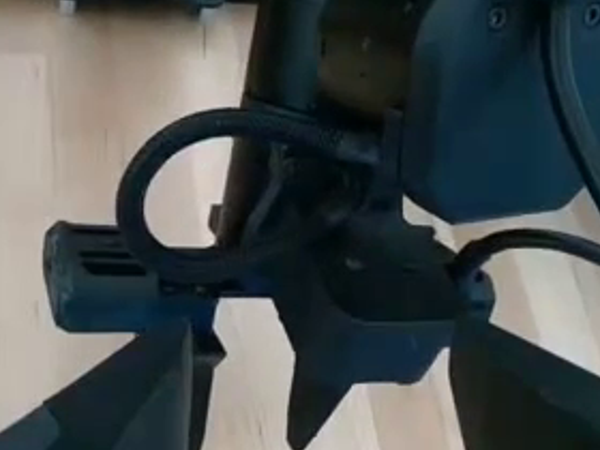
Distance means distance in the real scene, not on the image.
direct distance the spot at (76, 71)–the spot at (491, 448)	462 mm.
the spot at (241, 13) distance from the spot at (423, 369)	411 mm.
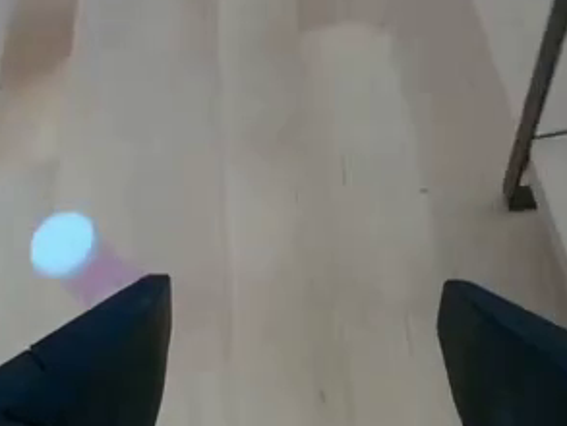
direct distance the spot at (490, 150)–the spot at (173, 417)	189 mm.
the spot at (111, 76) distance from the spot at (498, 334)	321 mm.
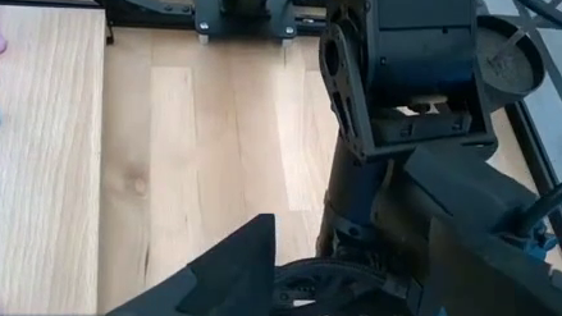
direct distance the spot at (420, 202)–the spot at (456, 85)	70 mm.
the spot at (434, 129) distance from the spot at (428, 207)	44 mm.
